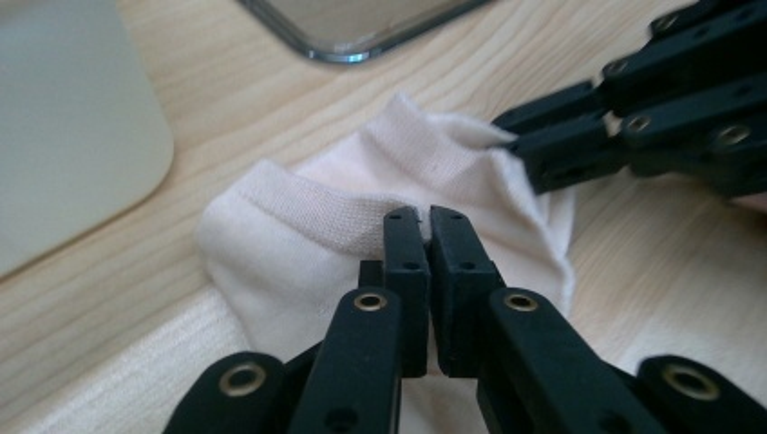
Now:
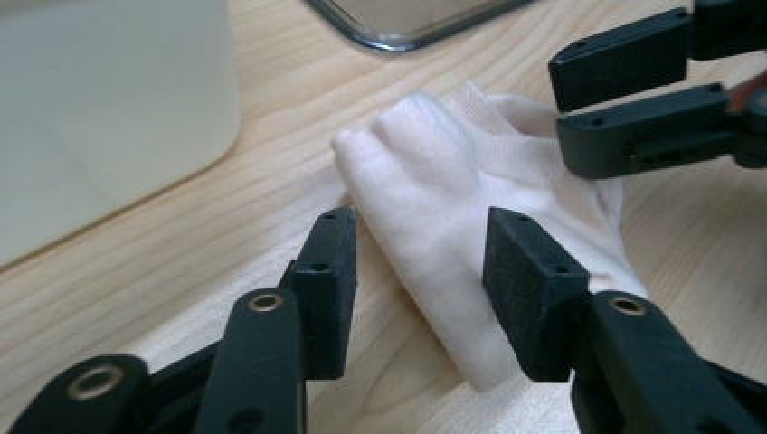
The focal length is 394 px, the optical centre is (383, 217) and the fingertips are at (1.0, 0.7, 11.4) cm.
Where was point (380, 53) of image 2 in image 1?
[331, 65]
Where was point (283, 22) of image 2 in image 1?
[230, 40]
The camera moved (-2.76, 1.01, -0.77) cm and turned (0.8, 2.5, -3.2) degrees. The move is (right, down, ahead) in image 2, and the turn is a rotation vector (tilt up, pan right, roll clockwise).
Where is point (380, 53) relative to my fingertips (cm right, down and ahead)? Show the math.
In image 1: (331, 65)
Lens distortion: small
Without the rotation = (331, 65) rotated by (-0.8, -2.5, 3.2) degrees = (322, 67)
Parallax in x = 322 - 380 = -58 px
Pixels from centre = 322 - 383 = -61 px
Depth = (focal length × move right - pixels from centre × move ahead) / parallax = (394 × (-2.76) - (-61) × (-0.77)) / (-58) = (-1087.44 - 46.97) / (-58) = -1134.41 / (-58) = 19.6 cm
Right of the camera = (x - centre x) × depth / focal length = (380 - 383) × 19.6 / 394 = -0.1 cm
Down from the camera = (y - centre y) × depth / focal length = (53 - 217) × 19.6 / 394 = -8.2 cm
Offset = (right, down, depth) - fingertips = (-0.1, -8.2, 19.6) - (1.0, 0.7, 11.4) = (-1.1, -8.9, 8.2) cm
Is that point where the fingertips would close? no
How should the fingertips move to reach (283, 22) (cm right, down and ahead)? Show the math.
In image 1: (230, 40)
Lens distortion: small
Without the rotation = (230, 40) rotated by (-0.8, -2.5, 3.2) degrees = (221, 35)
Parallax in x = 221 - 283 = -62 px
Pixels from centre = 221 - 383 = -162 px
Depth = (focal length × move right - pixels from centre × move ahead) / parallax = (394 × (-2.76) - (-162) × (-0.77)) / (-62) = (-1087.44 - 124.74) / (-62) = -1212.18 / (-62) = 19.6 cm
Right of the camera = (x - centre x) × depth / focal length = (283 - 383) × 19.6 / 394 = -5.0 cm
Down from the camera = (y - centre y) × depth / focal length = (22 - 217) × 19.6 / 394 = -9.7 cm
Offset = (right, down, depth) - fingertips = (-5.0, -9.7, 19.6) - (1.0, 0.7, 11.4) = (-6.0, -10.4, 8.2) cm
Is that point where the fingertips would close? no
